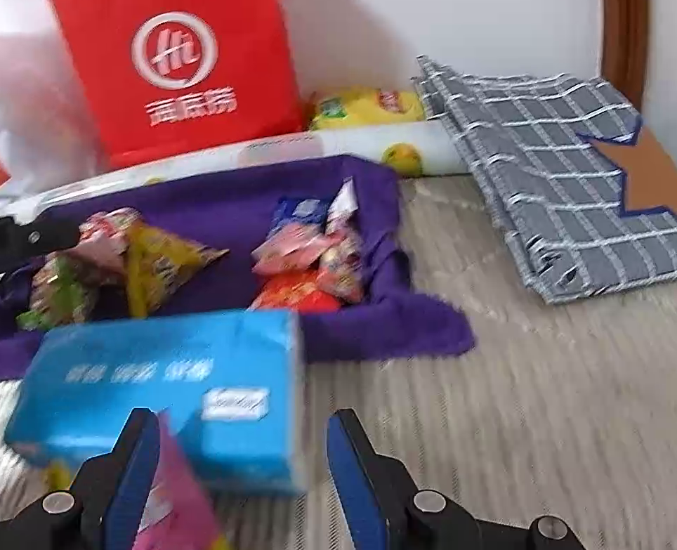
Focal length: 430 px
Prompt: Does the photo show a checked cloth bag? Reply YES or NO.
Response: YES.

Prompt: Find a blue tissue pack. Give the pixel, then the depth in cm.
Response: x=173, y=384, 18 cm

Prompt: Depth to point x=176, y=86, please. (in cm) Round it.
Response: 40 cm.

